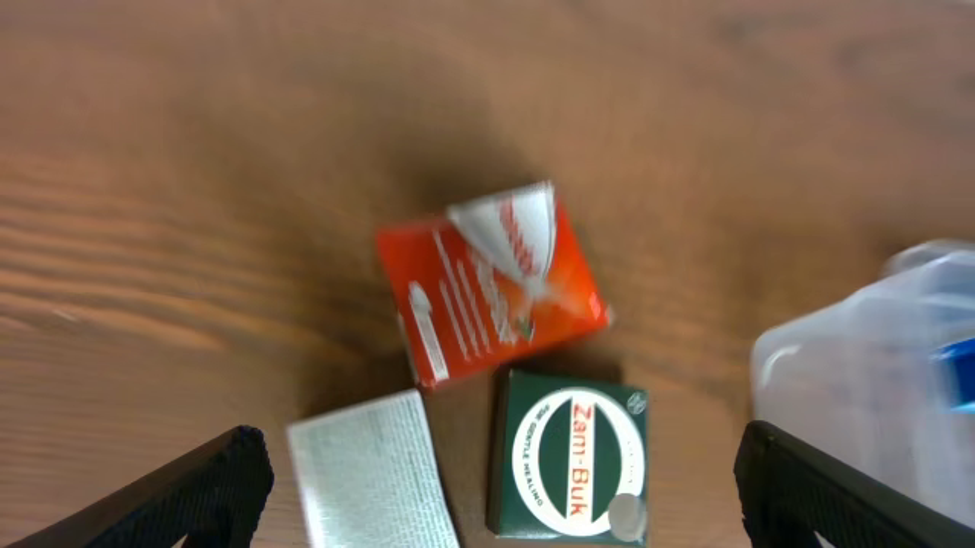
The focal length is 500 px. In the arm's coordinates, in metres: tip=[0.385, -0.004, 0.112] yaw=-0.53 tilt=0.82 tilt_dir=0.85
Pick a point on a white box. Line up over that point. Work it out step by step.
White box: at (374, 472)
Spot straight below the gripper: (438, 451)
Gap right in the picture ≈ -0.023 m
Gap up in the picture ≈ -0.006 m
Picture right, in the arm's axes = (cos(yaw), sin(yaw)) = (cos(-0.53), sin(-0.53)) = (0.863, -0.506)
Picture up, in the arm's axes = (-sin(yaw), cos(yaw)) = (0.506, 0.863)
Move = gap right * picture right + gap up * picture up = -0.023 * (0.863, -0.506) + (-0.006) * (0.506, 0.863) = (-0.023, 0.006) m
New position = tip + move = (0.385, -0.004) + (-0.023, 0.006) = (0.362, 0.002) m
Length of the move = sqrt((-0.023)^2 + 0.006^2) = 0.024 m
Lined up before the move (within 0.02 m)? 0.024 >= 0.02, so no
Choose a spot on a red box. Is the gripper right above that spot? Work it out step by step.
Red box: at (497, 282)
Spot straight below the gripper: (438, 451)
Gap right in the picture ≈ 0.021 m
Gap up in the picture ≈ 0.068 m
Picture right, in the arm's axes = (cos(yaw), sin(yaw)) = (cos(-0.53), sin(-0.53)) = (0.863, -0.506)
Picture up, in the arm's axes = (-sin(yaw), cos(yaw)) = (0.506, 0.863)
Move = gap right * picture right + gap up * picture up = 0.021 * (0.863, -0.506) + 0.068 * (0.506, 0.863) = (0.053, 0.048) m
New position = tip + move = (0.385, -0.004) + (0.053, 0.048) = (0.438, 0.044) m
Length of the move = sqrt(0.053^2 + 0.048^2) = 0.072 m
Lined up (within 0.02 m)? 0.072 >= 0.02, so no
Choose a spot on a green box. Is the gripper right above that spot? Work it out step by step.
Green box: at (572, 455)
Spot straight below the gripper: (438, 451)
Gap right in the picture ≈ 0.054 m
Gap up in the picture ≈ -0.001 m
Picture right, in the arm's axes = (cos(yaw), sin(yaw)) = (cos(-0.53), sin(-0.53)) = (0.863, -0.506)
Picture up, in the arm's axes = (-sin(yaw), cos(yaw)) = (0.506, 0.863)
Move = gap right * picture right + gap up * picture up = 0.054 * (0.863, -0.506) + (-0.001) * (0.506, 0.863) = (0.046, -0.028) m
New position = tip + move = (0.385, -0.004) + (0.046, -0.028) = (0.431, -0.032) m
Length of the move = sqrt(0.046^2 + (-0.028)^2) = 0.054 m
Lined up (within 0.02 m)? 0.054 >= 0.02, so no
